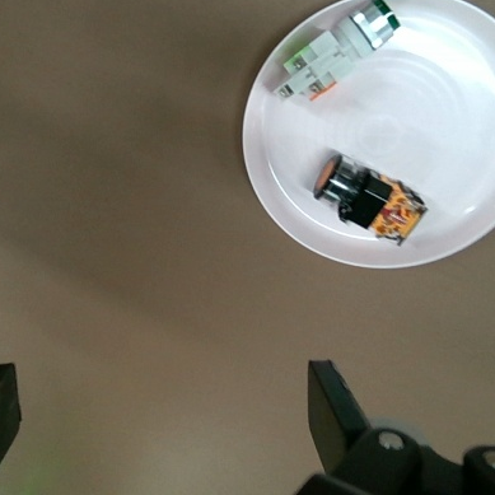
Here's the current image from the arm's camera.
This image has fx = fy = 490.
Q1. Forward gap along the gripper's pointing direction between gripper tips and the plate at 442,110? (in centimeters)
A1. 16.8

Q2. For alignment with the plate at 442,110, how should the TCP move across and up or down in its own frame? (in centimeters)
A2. 17.4 right and 9.4 up

